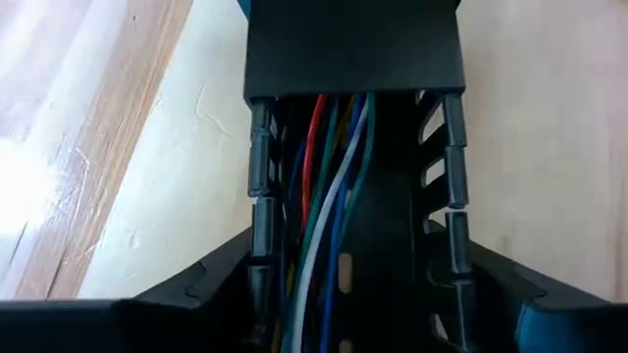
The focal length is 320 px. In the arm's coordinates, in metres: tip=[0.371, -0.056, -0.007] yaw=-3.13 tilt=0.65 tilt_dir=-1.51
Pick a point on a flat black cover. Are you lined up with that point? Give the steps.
Flat black cover: at (354, 49)
Where the gripper would land, going straight down: (346, 234)
Offset right in the image ≈ 0.002 m
Offset up in the image ≈ 0.044 m
Image right, in the arm's axes = (cos(yaw), sin(yaw)) = (cos(-3.13), sin(-3.13)) = (-1.000, -0.012)
Image up, in the arm's axes = (-sin(yaw), cos(yaw)) = (0.012, -1.000)
Move = offset right × image right + offset up × image up = 0.002 × (-1.000, -0.012) + 0.044 × (0.012, -1.000) = (-0.001, -0.044) m
Target = tip + move = (0.371, -0.056) + (-0.001, -0.044) = (0.370, -0.100) m
Length of the move = √((-0.001)² + (-0.044)²) = 0.044 m
Lined up (within 0.02 m)? 0.044 ≥ 0.02, so no
